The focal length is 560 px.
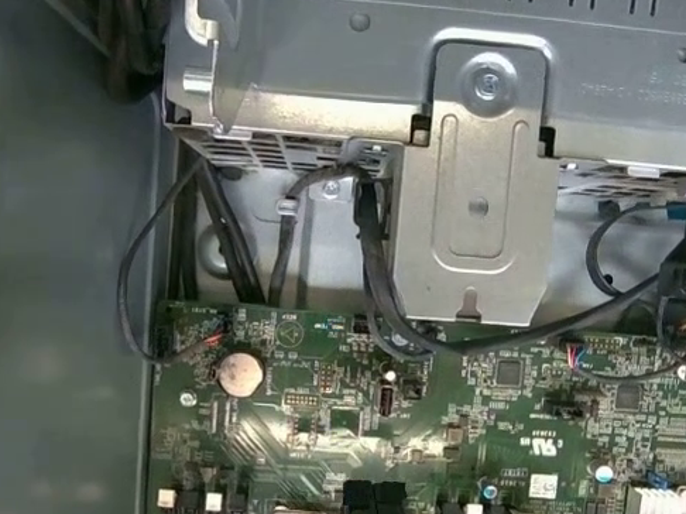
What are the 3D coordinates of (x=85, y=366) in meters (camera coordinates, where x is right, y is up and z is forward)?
(-0.086, -0.037, 0.185)

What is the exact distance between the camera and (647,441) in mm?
261

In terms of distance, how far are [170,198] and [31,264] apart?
8.5 centimetres

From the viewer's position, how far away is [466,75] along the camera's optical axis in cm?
17.2

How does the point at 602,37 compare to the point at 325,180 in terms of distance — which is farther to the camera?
the point at 325,180

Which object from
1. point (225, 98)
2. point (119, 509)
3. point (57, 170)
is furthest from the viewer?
point (119, 509)

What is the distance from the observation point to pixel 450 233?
17.3cm

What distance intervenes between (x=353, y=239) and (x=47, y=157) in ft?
0.481

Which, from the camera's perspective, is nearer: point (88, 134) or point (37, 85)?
point (37, 85)

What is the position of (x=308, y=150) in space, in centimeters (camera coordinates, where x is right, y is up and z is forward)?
(-1.2, 3.8, 20.2)

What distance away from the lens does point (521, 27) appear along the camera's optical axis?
17.3cm

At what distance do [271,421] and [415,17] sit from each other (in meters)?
0.178

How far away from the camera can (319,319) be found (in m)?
0.255

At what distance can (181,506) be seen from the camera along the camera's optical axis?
241mm

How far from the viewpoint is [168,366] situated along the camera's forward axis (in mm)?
253

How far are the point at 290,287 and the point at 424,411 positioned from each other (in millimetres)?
86

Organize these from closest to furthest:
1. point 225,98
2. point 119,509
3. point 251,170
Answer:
point 225,98 < point 119,509 < point 251,170

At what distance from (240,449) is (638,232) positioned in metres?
0.218

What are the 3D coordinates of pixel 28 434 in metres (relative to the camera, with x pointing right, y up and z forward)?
(-0.087, -0.049, 0.150)

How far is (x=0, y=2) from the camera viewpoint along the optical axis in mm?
122

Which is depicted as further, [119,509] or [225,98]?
[119,509]

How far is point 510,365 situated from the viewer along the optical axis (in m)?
0.258

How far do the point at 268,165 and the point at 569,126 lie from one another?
12.8 cm
